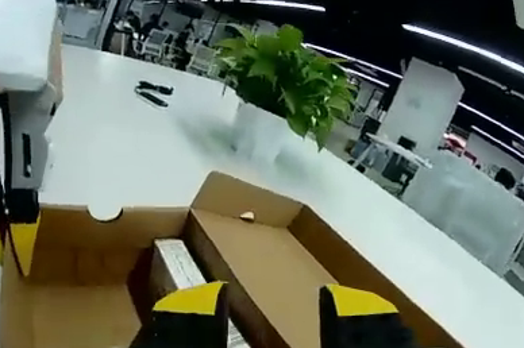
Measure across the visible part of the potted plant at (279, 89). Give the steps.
Real size: about 25.6 cm
Edge pixels: (239, 96), (346, 78)
Size in the image = sqrt((346 - 239)^2 + (96 - 78)^2) = 109 px
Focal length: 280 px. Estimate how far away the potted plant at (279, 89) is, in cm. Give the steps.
Depth = focal length * real size / size in the image = 280 * 25.6 / 109 = 65.8 cm
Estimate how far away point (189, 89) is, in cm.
123.1
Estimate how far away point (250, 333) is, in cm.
16.2
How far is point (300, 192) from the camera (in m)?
0.64
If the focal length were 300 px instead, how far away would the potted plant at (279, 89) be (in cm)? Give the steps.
Depth = focal length * real size / size in the image = 300 * 25.6 / 109 = 70.5 cm
